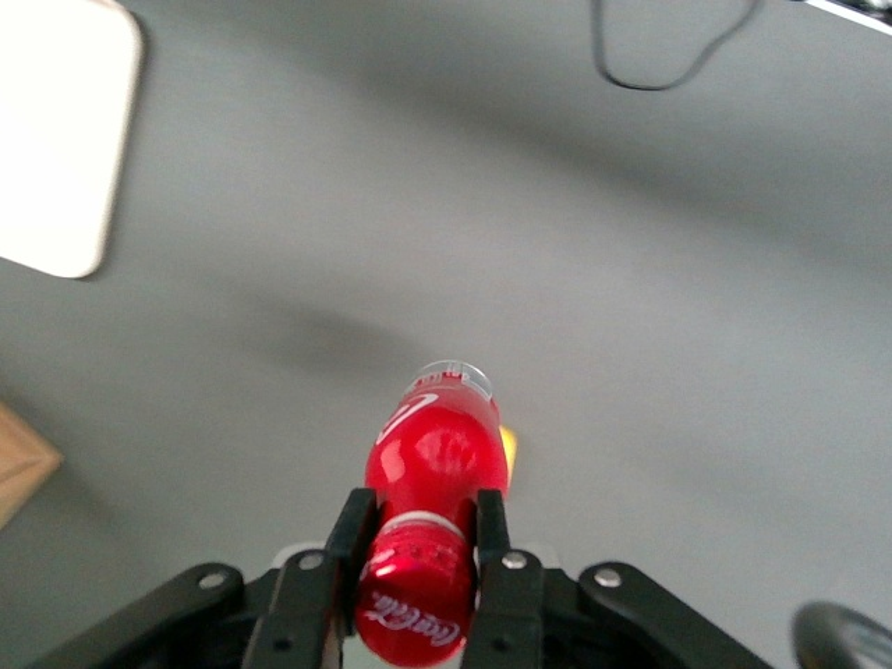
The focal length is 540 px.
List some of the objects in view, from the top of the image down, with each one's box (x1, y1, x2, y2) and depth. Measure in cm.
- thin black cable: [591, 0, 764, 92], 46.7 cm
- white rectangular board: [0, 0, 142, 277], 48.8 cm
- brown wooden block: [0, 404, 63, 527], 55.1 cm
- yellow object: [500, 425, 517, 485], 54.8 cm

